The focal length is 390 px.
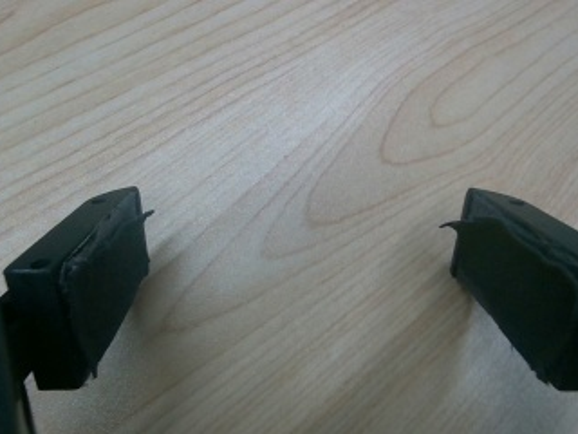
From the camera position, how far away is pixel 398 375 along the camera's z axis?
0.362ft

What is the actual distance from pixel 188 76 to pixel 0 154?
0.227 ft

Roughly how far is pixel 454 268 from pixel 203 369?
79 millimetres

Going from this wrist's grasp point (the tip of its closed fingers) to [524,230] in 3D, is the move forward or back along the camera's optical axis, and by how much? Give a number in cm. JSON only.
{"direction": "back", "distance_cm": 3.0}

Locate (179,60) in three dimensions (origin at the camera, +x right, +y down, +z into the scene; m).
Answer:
(-0.041, -0.058, 0.144)

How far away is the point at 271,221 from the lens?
0.410 ft

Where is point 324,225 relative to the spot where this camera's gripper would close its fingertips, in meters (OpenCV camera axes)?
(0.006, 0.001, 0.014)

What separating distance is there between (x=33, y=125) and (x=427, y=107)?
0.457ft

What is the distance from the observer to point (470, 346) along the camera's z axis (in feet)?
0.376

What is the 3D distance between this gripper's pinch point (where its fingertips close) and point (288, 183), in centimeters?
2.3

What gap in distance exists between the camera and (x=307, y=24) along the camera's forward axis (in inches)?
6.06

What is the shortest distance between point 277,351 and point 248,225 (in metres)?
0.039

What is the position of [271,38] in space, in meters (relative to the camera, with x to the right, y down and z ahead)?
(-0.007, -0.069, 0.150)

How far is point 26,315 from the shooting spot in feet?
0.210

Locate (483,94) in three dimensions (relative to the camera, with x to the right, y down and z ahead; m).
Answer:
(0.071, -0.045, 0.148)

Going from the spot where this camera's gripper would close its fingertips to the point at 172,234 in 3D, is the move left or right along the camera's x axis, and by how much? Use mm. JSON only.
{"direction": "left", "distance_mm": 41}

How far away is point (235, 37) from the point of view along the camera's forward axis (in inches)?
5.89

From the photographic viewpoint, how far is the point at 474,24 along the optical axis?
160mm

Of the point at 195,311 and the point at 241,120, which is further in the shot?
the point at 241,120

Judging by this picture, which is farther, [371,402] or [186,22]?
[186,22]

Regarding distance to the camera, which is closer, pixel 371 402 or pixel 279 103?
pixel 371 402

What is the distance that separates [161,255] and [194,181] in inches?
1.04

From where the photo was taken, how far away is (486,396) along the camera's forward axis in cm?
11.0

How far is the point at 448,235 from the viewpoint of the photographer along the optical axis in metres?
0.127

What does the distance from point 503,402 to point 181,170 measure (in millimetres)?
117
